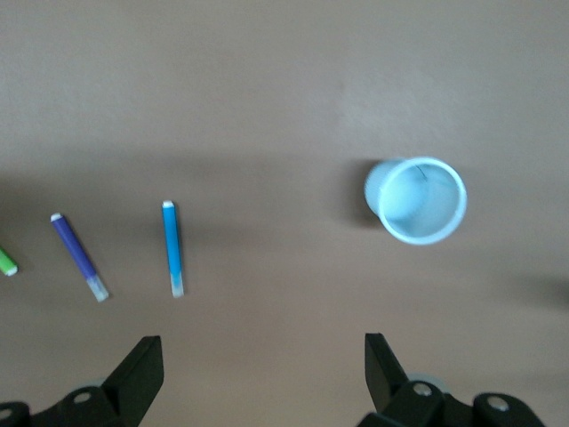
Prompt: What two moves in the plane at right angles to the fingers would put the TCP in line with the blue marker near (60, 222)?
1: 290mm to the left and 15mm up 2: 290mm to the right and 15mm up
Response: 1

Prompt: Give the lateral move that would center the gripper on the cup.
1: 181mm to the left 2: 181mm to the right
Response: 2

Prompt: How far must you still advance to be level with the blue marker near (60, 222)?
1: 300mm 2: 154mm
Response: 1

Prompt: In this wrist-cam shot, should you move up or down to point straight at the cup?
1: down 2: up
Response: 2

Prompt: If the end effector travels 540mm straight along where it's pointed, does it stop short of the cup?
1: Yes 2: No
Response: 2

